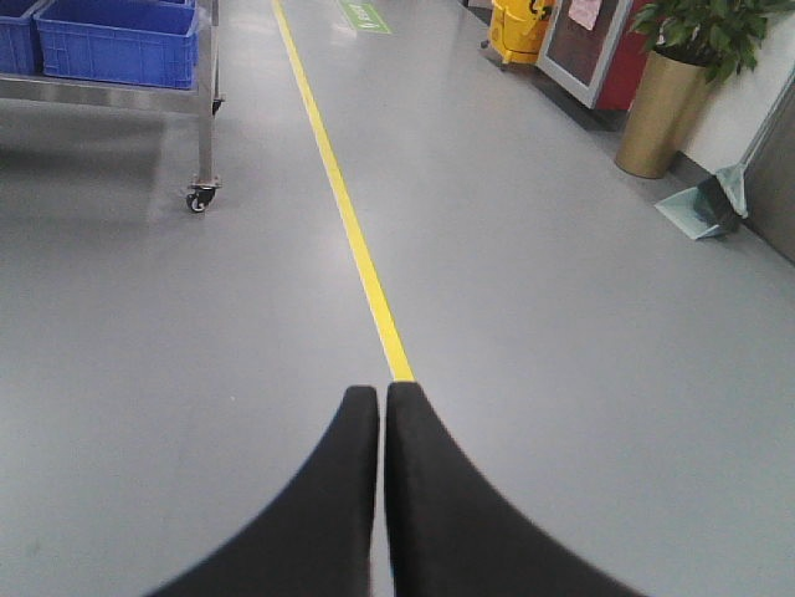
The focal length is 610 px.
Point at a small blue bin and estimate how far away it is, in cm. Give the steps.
Position in the image: (133, 42)
Edges: (40, 35), (194, 47)
Apparent size = √((194 − 40)² + (47 − 35)²) = 154 px
Actual size ≈ 41.3 cm
Depth = focal length × actual size ÷ apparent size = 610 × 41.3 ÷ 154 = 163.6 cm
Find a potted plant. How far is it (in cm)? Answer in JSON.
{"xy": [702, 42], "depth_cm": 251.4}
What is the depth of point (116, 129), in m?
2.380
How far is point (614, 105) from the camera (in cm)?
324.2
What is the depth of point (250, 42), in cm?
348.6
